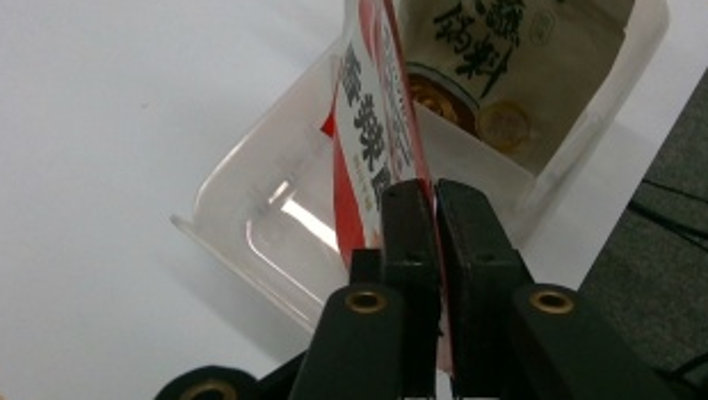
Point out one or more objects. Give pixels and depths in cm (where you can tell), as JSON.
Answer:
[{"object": "red seasoning packet", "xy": [377, 110]}, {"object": "tan packet", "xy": [515, 28], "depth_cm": 21.3}]

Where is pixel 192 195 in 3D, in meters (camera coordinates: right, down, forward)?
(-0.096, -0.003, 0.303)

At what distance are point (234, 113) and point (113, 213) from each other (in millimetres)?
94

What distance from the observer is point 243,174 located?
0.280 m

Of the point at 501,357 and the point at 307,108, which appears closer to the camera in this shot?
the point at 501,357

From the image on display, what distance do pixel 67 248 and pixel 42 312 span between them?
3.6 cm

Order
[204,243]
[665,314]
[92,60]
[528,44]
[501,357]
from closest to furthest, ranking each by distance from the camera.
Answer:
1. [501,357]
2. [528,44]
3. [204,243]
4. [92,60]
5. [665,314]

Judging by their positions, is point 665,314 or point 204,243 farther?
point 665,314

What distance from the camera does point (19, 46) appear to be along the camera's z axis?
348 millimetres

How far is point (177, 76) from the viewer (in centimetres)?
33.5

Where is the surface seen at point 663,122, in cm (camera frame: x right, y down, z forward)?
(20.4, -5.1, 31.3)

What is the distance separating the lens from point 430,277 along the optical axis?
0.080m

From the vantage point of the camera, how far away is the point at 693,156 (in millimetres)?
1003

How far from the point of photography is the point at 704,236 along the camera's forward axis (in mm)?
944

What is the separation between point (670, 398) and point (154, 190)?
0.978 ft

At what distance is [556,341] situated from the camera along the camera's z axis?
0.061 meters

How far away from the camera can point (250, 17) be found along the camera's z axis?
35.2cm

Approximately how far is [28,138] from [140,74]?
0.256 feet
